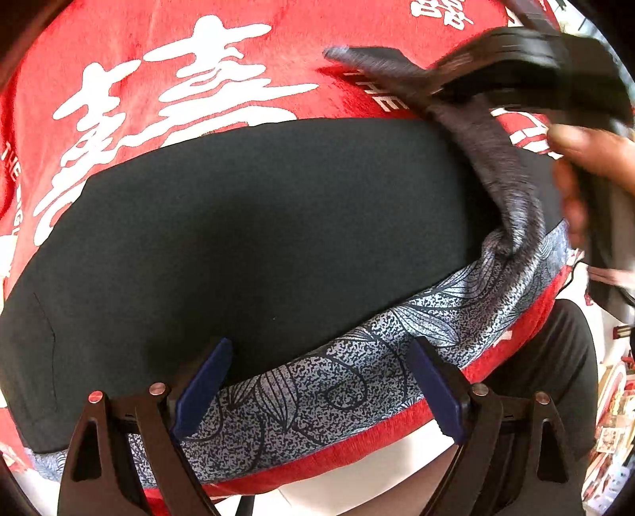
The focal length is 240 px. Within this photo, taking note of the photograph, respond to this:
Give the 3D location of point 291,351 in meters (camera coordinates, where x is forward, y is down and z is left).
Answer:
(0.113, 0.039, 0.013)

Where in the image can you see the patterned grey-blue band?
(358, 381)

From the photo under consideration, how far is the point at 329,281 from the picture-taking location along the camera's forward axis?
123mm

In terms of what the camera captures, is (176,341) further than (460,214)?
No

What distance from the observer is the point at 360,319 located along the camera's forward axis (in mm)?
121

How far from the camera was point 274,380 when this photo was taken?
107 mm

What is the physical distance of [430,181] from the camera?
0.15 meters

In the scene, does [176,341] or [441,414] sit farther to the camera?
[176,341]

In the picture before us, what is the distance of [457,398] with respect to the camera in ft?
0.21

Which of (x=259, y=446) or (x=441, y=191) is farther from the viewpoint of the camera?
(x=441, y=191)

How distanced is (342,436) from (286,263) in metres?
0.09

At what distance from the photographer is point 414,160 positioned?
0.15 meters

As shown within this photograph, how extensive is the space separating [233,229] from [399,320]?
9.8cm

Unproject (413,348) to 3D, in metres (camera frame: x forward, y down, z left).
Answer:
(0.106, 0.037, -0.045)

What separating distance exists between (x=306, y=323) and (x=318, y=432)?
0.06 metres

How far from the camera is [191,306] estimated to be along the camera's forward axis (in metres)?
0.11

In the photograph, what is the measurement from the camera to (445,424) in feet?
0.21

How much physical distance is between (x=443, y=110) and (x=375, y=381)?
20.7 cm
